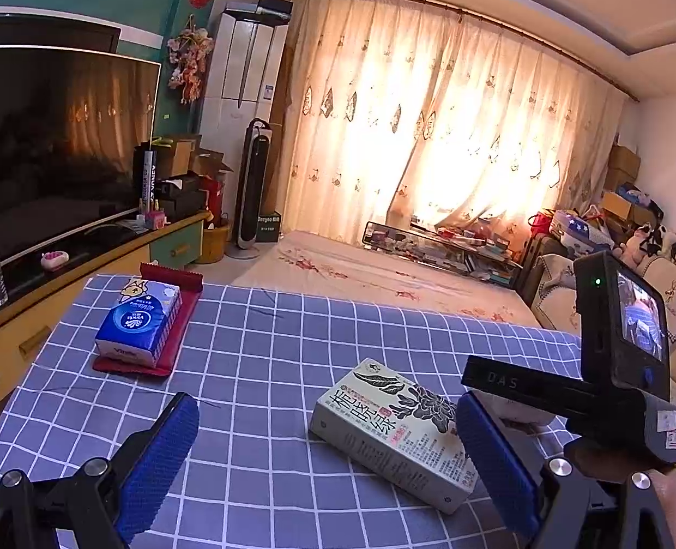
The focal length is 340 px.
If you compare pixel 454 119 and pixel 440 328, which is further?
pixel 454 119

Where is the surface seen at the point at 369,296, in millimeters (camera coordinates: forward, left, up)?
(1697, -159, -112)

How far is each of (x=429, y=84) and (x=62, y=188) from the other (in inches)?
101.15

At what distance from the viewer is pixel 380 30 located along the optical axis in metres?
2.19

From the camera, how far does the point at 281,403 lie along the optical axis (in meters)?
0.23

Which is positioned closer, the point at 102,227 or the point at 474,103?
the point at 102,227

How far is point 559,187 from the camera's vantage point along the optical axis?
7.833 ft

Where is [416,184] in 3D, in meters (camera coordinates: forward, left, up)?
(2.646, -0.647, 0.746)

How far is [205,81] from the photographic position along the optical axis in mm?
1937

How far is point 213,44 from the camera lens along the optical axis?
1.83 meters

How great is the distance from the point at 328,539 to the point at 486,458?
0.395 feet

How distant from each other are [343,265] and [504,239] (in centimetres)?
145.1

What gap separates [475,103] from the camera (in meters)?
2.31

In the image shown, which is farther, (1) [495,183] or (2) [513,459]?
(1) [495,183]

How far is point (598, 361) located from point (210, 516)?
0.758 ft

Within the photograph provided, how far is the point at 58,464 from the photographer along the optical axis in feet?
0.41

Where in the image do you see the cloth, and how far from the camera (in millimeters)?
(272, 548), 130 millimeters

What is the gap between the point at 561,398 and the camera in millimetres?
143

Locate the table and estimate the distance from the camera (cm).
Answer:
(253, 457), 18.4 cm
